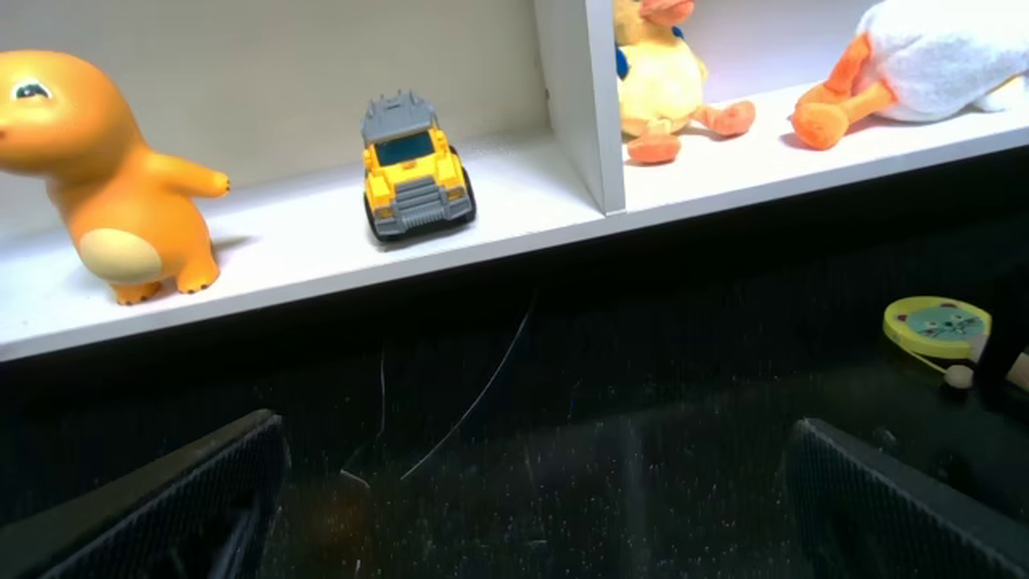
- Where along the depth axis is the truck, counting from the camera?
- 0.286 m
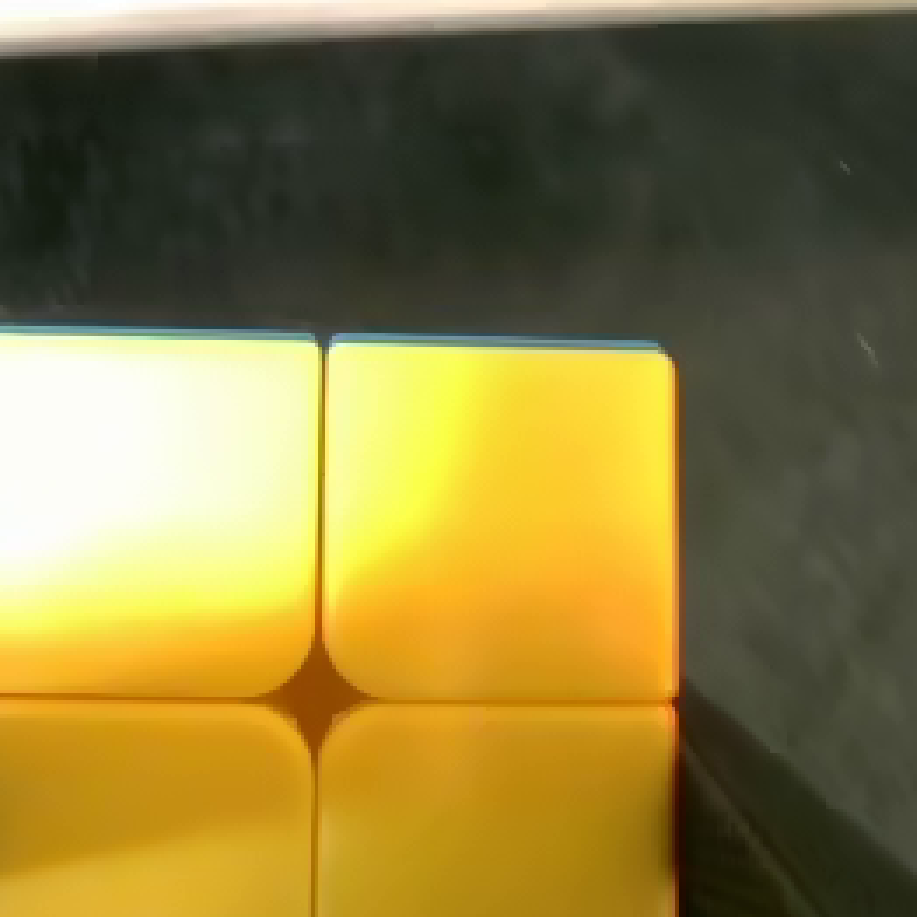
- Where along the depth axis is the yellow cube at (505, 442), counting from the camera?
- 0.088 m
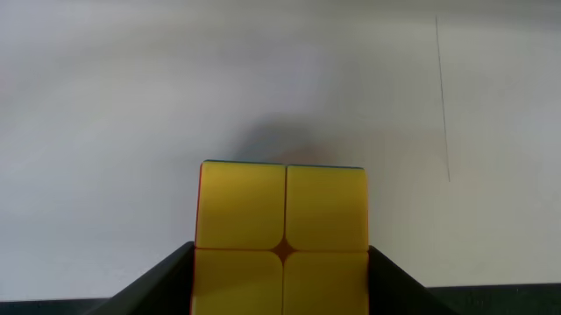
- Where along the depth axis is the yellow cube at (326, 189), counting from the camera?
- 0.092 m
